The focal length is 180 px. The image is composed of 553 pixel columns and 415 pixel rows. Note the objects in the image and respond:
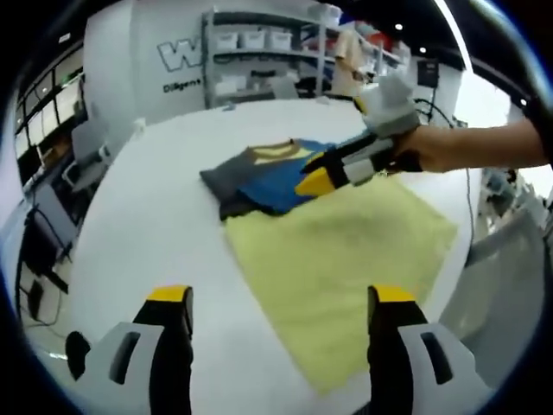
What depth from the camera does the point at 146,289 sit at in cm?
16.8

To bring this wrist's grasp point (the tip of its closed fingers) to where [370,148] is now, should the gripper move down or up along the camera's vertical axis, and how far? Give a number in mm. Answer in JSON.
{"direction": "up", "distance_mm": 121}

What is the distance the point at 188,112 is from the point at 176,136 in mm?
2089

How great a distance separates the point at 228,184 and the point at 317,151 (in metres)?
0.243

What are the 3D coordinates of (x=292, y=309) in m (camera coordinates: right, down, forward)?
(0.012, 0.104, 0.168)

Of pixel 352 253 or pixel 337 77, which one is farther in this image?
pixel 337 77

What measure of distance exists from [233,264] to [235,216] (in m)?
0.076

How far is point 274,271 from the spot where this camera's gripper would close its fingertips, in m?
0.080

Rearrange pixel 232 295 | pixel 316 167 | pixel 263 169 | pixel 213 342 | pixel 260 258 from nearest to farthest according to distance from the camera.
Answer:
1. pixel 213 342
2. pixel 232 295
3. pixel 260 258
4. pixel 316 167
5. pixel 263 169

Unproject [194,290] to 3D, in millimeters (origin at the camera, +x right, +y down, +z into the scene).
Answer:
(-97, 94, 178)

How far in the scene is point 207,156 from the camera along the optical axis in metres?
0.412

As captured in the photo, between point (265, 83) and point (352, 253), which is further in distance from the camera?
point (265, 83)

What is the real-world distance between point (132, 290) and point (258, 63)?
3.000 metres

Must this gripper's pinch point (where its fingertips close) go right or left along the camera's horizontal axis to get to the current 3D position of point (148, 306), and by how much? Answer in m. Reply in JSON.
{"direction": "left", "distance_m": 0.065}

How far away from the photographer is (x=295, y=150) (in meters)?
0.427

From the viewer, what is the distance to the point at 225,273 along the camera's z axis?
198 mm

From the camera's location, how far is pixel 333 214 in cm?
27.3

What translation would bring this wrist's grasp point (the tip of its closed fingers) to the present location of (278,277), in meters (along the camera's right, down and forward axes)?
(0.000, 0.026, 0.072)

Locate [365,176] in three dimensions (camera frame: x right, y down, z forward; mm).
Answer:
(102, -38, 204)

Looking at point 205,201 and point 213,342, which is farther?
point 205,201

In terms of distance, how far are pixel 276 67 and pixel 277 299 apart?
312.7 cm

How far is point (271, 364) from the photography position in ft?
0.412

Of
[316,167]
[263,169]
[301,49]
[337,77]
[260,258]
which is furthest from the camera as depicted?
[301,49]

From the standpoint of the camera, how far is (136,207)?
0.902 ft

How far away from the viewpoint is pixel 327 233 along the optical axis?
0.808ft

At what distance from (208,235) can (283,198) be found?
128 millimetres

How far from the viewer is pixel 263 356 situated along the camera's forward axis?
5.19 inches
